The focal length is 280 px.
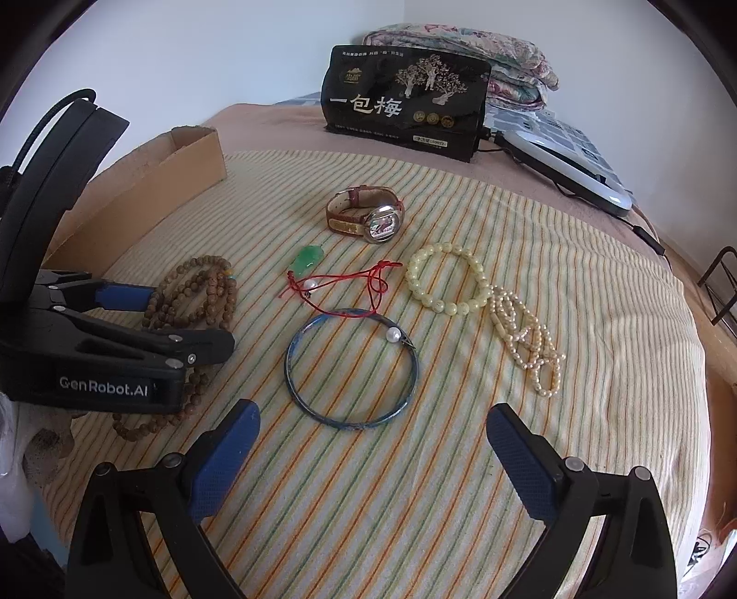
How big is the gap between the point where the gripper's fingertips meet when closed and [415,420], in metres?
0.024

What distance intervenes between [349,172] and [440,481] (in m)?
0.283

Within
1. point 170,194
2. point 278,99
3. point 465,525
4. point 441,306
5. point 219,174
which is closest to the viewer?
point 465,525

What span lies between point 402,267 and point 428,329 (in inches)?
2.00

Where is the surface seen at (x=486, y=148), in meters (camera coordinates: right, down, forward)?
(0.182, -0.272, 0.362)

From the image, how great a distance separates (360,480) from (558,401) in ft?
0.388

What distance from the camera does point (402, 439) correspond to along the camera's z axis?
126mm

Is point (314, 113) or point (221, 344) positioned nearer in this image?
point (221, 344)

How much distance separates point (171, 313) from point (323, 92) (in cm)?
38.1

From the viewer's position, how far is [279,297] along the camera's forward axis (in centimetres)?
17.1

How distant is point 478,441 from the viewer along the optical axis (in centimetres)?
12.4

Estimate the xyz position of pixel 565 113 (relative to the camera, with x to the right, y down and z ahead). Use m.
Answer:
(0.978, -1.040, 0.874)

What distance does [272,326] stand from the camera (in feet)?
0.522

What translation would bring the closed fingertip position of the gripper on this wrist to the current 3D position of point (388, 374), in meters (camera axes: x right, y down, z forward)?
(0.008, -0.008, 0.016)

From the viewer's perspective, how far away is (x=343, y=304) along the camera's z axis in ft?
0.558

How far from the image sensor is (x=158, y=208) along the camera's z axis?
216 mm

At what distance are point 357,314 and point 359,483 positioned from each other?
8.9 cm

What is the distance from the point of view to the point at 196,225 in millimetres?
220

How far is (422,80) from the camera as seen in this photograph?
0.267 meters

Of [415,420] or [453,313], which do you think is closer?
[415,420]

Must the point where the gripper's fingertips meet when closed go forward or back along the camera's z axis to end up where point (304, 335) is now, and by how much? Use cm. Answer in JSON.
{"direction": "forward", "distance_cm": 2.8}

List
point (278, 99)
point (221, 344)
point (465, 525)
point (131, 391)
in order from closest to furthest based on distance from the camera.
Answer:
point (131, 391) < point (465, 525) < point (221, 344) < point (278, 99)

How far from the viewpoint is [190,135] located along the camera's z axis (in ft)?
0.865

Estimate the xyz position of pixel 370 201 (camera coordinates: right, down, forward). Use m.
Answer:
(-0.001, -0.102, 0.227)

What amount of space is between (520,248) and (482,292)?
7.1 centimetres

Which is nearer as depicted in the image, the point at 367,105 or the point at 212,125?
the point at 367,105

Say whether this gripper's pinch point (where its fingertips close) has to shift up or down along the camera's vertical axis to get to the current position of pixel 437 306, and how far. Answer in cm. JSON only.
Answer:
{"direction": "up", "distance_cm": 4.5}
